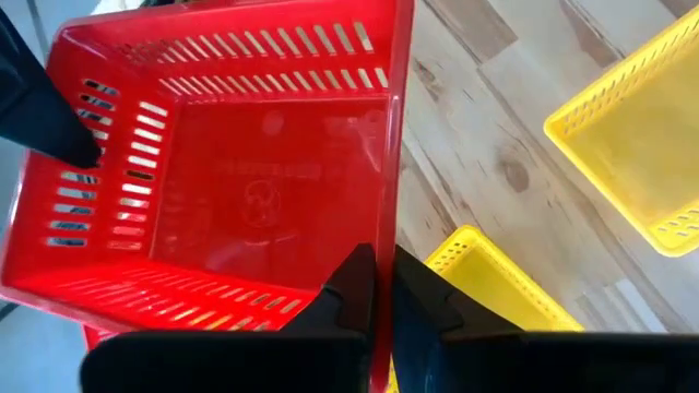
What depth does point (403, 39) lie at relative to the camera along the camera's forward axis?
0.11 meters

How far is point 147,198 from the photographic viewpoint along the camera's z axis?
0.686ft

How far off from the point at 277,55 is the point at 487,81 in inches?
8.63

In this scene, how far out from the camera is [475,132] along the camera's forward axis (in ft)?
1.03

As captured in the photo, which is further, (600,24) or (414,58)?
(414,58)

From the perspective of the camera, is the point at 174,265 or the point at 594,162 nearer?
the point at 174,265

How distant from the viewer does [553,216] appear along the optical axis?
0.28 metres

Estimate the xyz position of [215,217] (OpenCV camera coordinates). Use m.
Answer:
(-0.077, 0.010, 0.198)

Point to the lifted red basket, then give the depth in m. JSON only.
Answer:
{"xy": [218, 197], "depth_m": 0.200}

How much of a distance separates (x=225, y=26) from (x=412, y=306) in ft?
0.46

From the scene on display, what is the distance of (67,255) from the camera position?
18.1cm

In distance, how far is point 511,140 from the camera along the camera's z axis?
0.30m

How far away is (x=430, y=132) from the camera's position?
0.33 metres

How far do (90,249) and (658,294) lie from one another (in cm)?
36.9

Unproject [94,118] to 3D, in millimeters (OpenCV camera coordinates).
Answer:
(-136, -43, 185)

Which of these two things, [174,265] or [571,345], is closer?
[571,345]

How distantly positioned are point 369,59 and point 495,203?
19.8 centimetres

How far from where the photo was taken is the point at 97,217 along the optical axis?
0.19 metres
